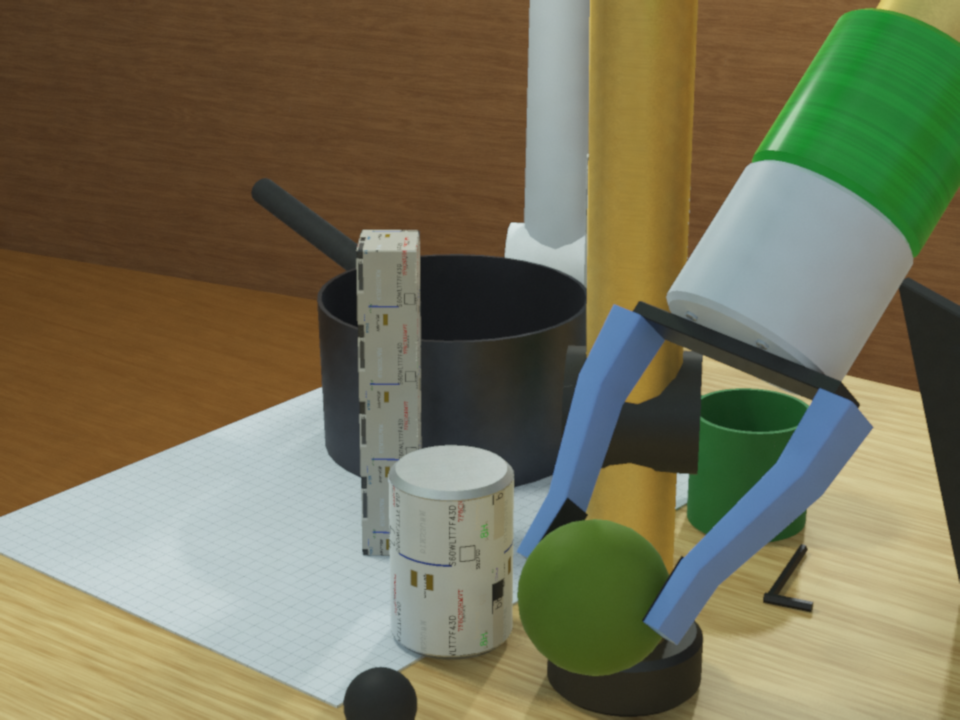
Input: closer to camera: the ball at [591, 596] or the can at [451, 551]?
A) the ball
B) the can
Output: A) the ball
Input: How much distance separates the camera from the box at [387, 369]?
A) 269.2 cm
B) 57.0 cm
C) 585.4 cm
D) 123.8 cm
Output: D) 123.8 cm
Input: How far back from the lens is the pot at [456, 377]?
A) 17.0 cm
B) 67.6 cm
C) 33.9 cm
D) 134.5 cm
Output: D) 134.5 cm
